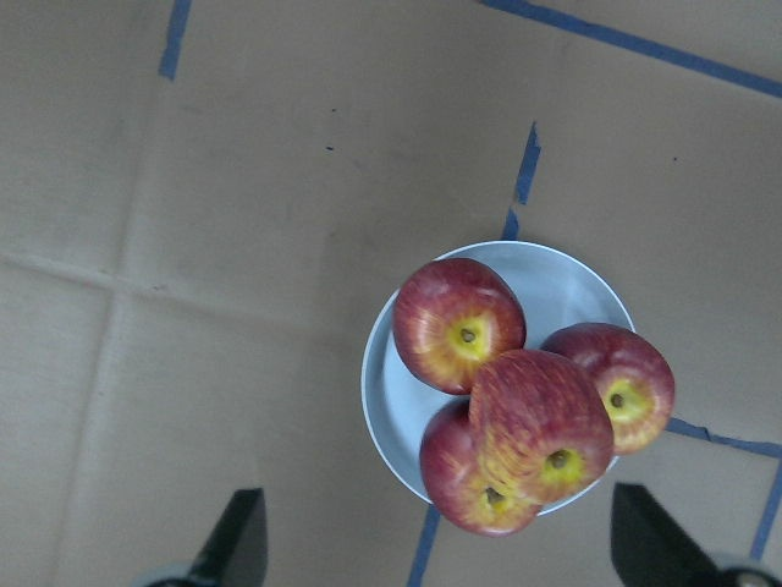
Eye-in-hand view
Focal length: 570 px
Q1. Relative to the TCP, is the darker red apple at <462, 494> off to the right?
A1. Yes

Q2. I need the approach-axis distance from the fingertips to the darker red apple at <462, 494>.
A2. 15.3 cm

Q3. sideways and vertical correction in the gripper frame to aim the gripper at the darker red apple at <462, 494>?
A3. Right 2.6 cm, then down 7.1 cm

